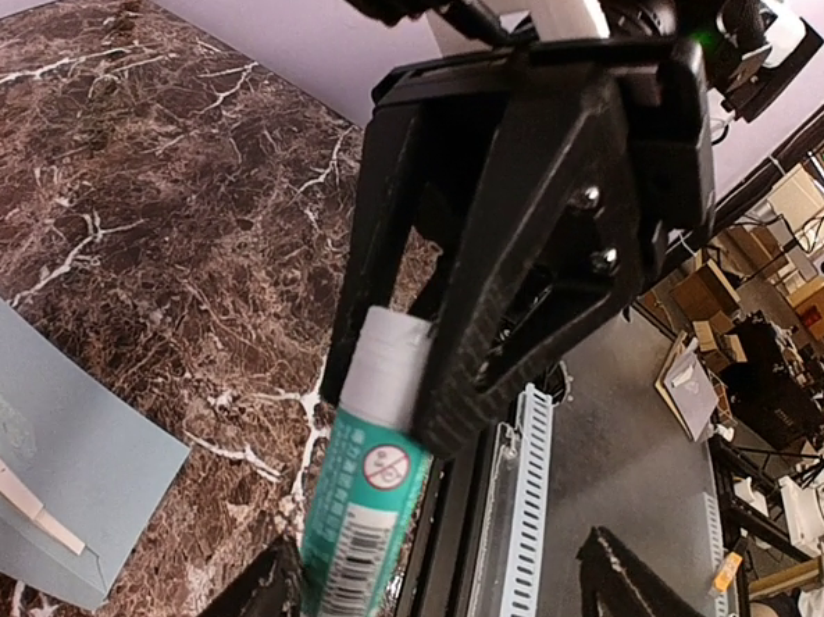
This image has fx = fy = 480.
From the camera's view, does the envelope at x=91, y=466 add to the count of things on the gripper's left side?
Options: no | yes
yes
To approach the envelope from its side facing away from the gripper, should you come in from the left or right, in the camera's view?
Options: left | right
left
